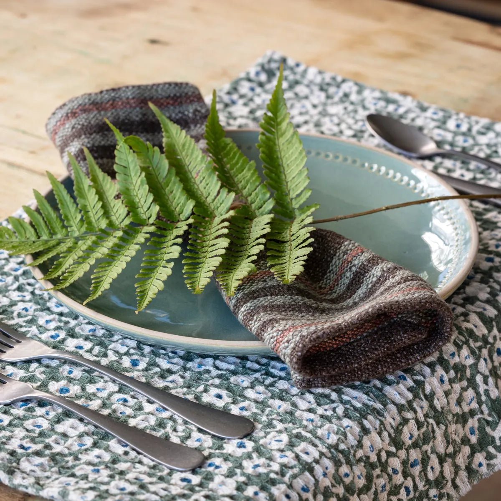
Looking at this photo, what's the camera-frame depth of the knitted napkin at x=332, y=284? 57.3 cm.
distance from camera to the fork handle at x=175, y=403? 52.2 cm.
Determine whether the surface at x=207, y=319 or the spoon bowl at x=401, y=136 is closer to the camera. The surface at x=207, y=319.
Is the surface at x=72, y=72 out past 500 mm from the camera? Yes.
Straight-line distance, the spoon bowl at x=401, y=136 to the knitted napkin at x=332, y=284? 24.0 cm.
